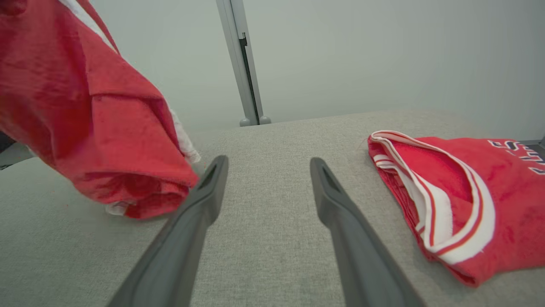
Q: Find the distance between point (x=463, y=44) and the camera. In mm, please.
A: Roughly 555 millimetres.
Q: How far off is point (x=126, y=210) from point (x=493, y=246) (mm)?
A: Roughly 345 millimetres.
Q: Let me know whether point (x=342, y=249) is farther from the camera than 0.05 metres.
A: Yep.
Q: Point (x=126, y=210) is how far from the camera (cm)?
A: Roughly 23.5 centimetres.
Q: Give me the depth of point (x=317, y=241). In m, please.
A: Roughly 0.197 metres.
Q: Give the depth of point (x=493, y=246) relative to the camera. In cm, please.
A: Roughly 14.7 centimetres.
